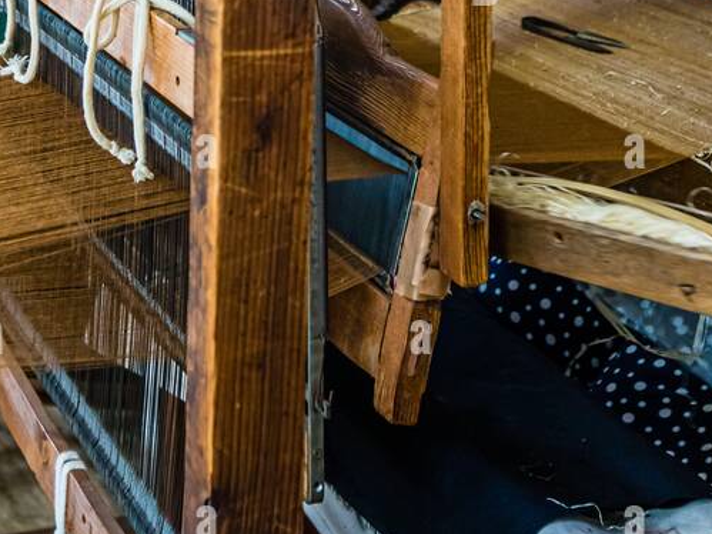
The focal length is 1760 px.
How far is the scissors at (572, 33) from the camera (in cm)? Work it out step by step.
Opposite edges: (520, 19), (621, 49)
True span across the line of sight: about 11.2 cm
Span in pixels = sqrt((621 - 520)^2 + (49 - 19)^2) = 105 px
Distance from the camera = focal length * true span / span in pixels = 1760 * 11.2 / 105 = 187.7 cm
